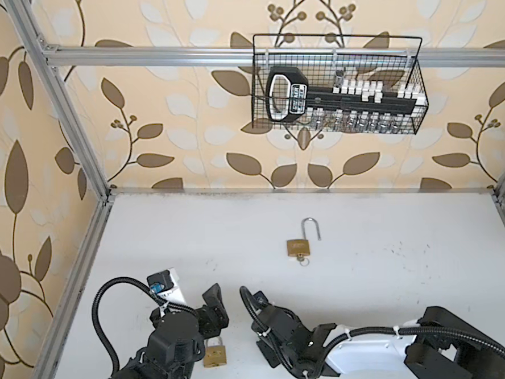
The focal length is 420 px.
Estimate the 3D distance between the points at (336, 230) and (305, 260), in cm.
13.2
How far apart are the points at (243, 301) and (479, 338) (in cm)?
37.2
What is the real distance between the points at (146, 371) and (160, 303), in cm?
10.2
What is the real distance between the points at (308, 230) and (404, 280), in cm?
27.9
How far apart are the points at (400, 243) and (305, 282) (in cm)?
27.8
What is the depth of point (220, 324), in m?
0.726
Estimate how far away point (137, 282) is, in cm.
66.9
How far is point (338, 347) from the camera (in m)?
0.637
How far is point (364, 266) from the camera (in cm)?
105.8
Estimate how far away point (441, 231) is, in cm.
112.7
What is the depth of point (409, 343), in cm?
53.1
